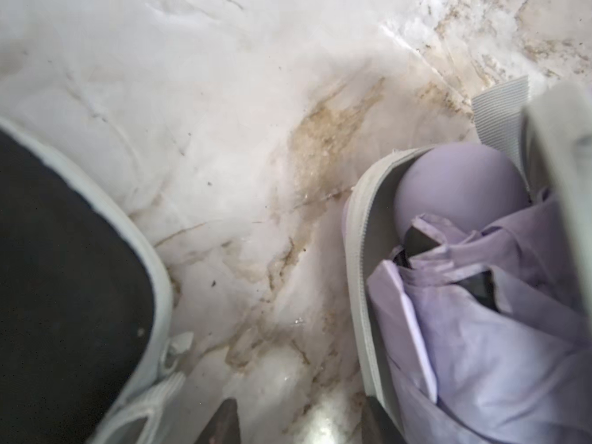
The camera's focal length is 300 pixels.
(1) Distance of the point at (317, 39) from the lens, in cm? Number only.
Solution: 12.8
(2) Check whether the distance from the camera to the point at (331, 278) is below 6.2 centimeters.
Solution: no
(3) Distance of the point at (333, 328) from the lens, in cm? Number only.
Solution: 11.0
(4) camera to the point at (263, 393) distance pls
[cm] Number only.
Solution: 9.9
